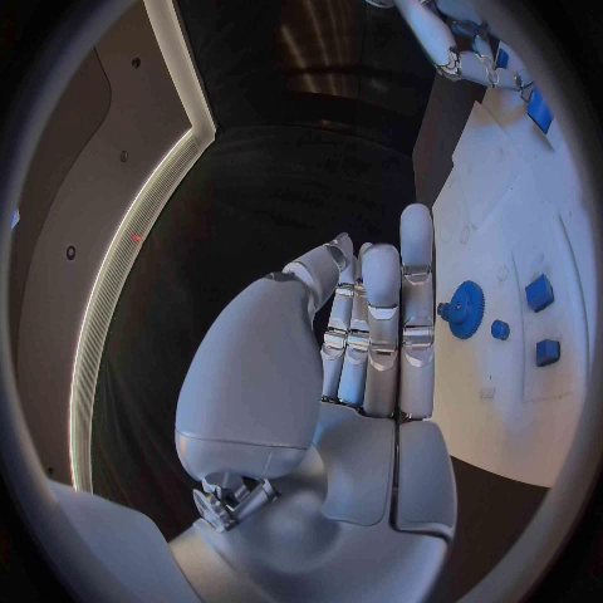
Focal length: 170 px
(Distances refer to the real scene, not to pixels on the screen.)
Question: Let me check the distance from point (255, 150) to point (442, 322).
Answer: About 131.4 centimetres.

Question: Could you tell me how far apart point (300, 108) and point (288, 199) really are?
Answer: About 64.1 centimetres.

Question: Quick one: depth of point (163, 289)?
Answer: About 79.0 centimetres.

